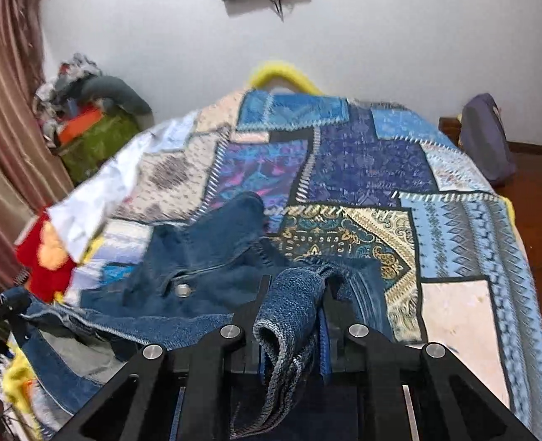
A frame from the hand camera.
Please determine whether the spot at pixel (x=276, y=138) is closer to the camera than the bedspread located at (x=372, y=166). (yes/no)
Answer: no
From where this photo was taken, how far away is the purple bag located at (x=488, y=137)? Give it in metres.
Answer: I'd say 0.889 metres.
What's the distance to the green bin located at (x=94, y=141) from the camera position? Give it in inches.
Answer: Roughly 47.7 inches from the viewpoint.
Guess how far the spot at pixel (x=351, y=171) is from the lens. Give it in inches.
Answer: About 15.0 inches.
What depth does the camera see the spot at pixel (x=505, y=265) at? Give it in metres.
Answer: Estimated at 0.218 metres.
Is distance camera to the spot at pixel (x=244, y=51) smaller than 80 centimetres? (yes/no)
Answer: no
